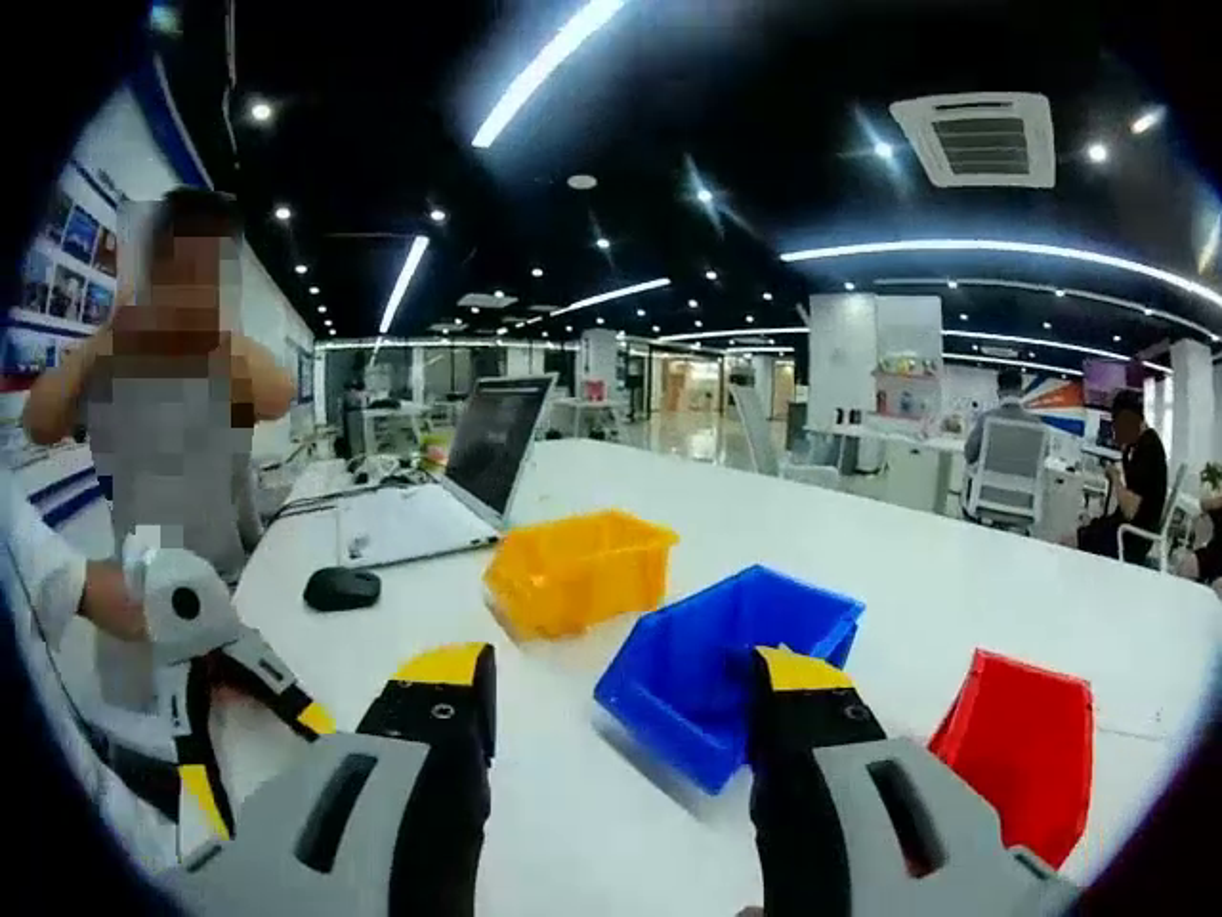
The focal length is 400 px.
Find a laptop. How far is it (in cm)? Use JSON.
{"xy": [451, 514], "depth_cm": 63.5}
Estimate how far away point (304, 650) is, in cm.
26.2
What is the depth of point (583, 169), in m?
2.489
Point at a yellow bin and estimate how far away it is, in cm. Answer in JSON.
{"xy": [566, 574], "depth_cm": 33.9}
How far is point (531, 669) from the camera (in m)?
0.301
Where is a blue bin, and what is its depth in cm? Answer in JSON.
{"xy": [676, 682], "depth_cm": 27.1}
